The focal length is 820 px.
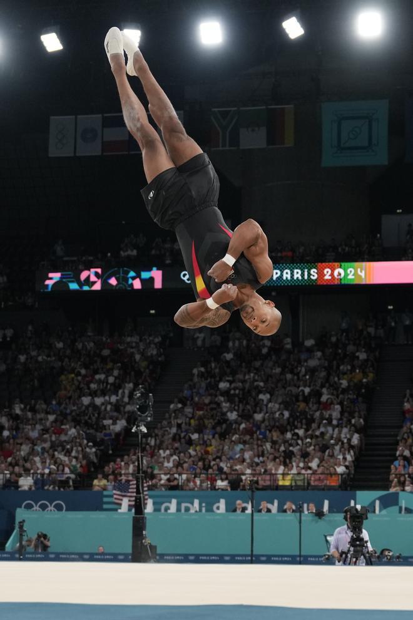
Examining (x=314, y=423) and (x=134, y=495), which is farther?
(x=314, y=423)

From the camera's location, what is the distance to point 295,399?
23828 mm

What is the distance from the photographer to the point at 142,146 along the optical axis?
823cm

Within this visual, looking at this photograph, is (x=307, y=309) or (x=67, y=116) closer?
(x=67, y=116)

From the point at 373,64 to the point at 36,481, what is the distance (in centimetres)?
1618

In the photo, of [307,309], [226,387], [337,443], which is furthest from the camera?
[307,309]

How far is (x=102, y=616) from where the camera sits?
433 centimetres

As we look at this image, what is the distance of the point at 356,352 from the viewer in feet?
86.5

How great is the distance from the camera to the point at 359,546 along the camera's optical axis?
39.3 ft

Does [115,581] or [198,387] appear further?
[198,387]

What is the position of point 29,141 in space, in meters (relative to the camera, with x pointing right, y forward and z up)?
(-7.40, 34.41, 7.03)

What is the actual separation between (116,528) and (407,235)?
53.0 ft

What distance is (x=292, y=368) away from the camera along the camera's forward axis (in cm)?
2570

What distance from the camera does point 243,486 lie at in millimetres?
18531

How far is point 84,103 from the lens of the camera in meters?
27.5

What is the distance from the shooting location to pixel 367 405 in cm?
2548

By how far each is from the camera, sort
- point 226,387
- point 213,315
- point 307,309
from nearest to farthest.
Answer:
1. point 213,315
2. point 226,387
3. point 307,309

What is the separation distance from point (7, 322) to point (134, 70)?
89.6 ft

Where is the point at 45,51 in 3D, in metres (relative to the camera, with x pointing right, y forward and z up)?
(-4.56, 23.25, 7.30)

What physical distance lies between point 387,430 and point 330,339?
4471mm

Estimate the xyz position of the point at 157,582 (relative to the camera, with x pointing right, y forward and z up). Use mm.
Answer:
(-380, 6352, -2102)

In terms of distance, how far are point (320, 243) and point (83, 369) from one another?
29.8 feet

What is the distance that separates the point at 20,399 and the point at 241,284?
73.0 feet
